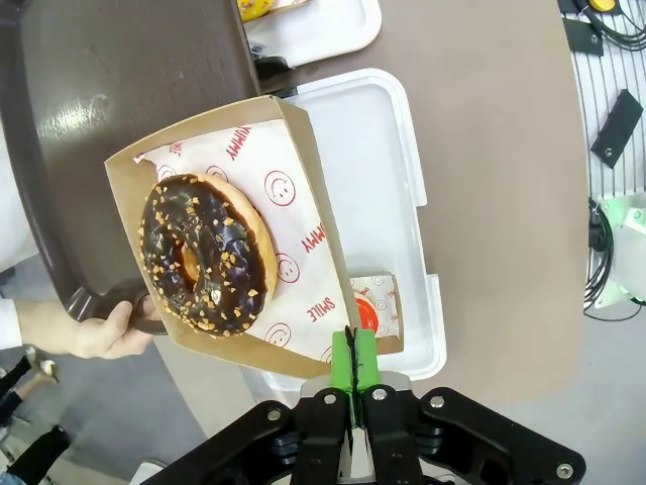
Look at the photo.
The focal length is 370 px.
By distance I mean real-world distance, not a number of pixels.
The distance separating the spot at pixel <373, 375> and the spot at pixel <78, 16> is roughly thirty-seven centimetres.
The range from the camera to the spot at pixel <78, 16> is twenty-three centimetres.
Relative to the camera, the spot at pixel <486, 183> sits at a depth of forty-five centimetres.
The depth of the spot at pixel <373, 375> is twelve centimetres.
The estimated distance from the spot at pixel <603, 120> to the spot at pixel <287, 356> is sixty-eight centimetres.
Judging by eye, the spot at pixel <262, 217> is seventeen centimetres from the camera.
From the camera's viewpoint, the farther of the spot at pixel <141, 449> and the spot at pixel <287, 356> is the spot at pixel <141, 449>.
